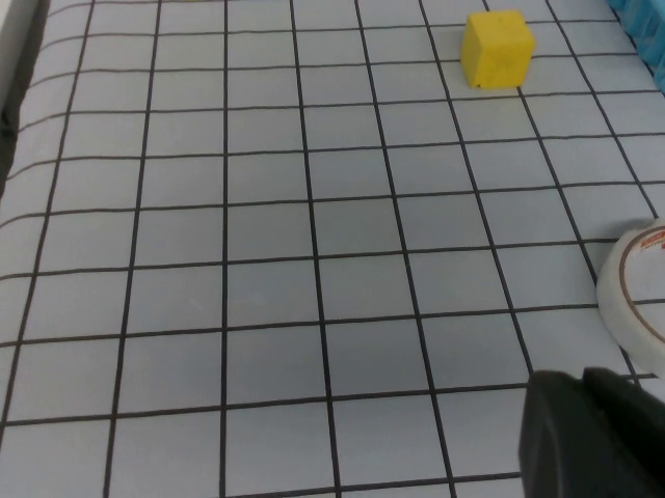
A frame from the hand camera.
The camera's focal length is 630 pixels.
Estimate how far the spot at (307, 135) lies from the spot at (507, 32) in the physical scene. Tell me briefly.
Looks like 15.0 centimeters.
What's farther from the viewpoint: the spot at (307, 135) or the spot at (404, 287)? Tell me briefly.
Probably the spot at (307, 135).
The spot at (591, 34) and the spot at (216, 286): distance? Tell me briefly.
About 35.3 centimeters.
How far does the camera sit from the spot at (204, 143)? Tell me briefly.
I'd say 41.0 centimeters.
How far does the spot at (162, 55) lie from the point of view of this shot? Tell me briefly.
Roughly 46.2 centimeters from the viewpoint.
Verify: the spot at (216, 286) has smaller depth from the camera than the spot at (591, 34). Write 1 for yes and 0 for no.
1
